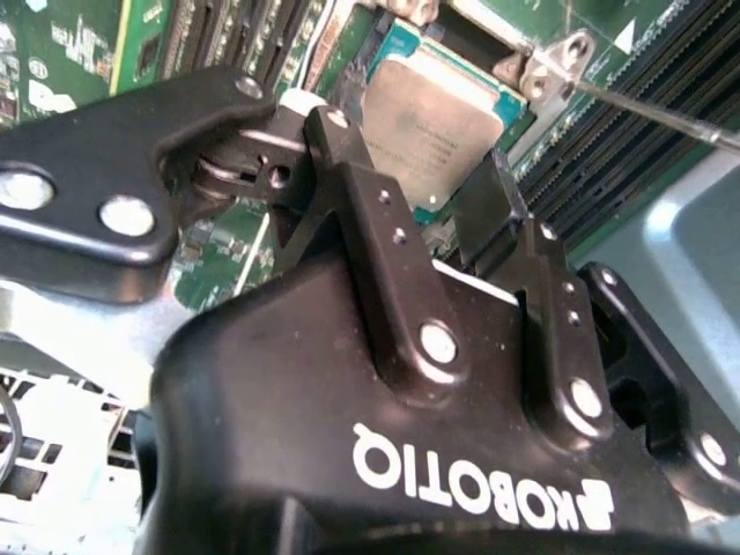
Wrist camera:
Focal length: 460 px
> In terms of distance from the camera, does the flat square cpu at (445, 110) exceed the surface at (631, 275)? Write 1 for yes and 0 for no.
0
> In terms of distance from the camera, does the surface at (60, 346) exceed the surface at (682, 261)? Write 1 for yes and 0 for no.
0
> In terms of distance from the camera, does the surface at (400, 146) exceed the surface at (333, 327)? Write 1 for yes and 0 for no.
1
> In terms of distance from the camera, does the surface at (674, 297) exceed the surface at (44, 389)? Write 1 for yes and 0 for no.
0
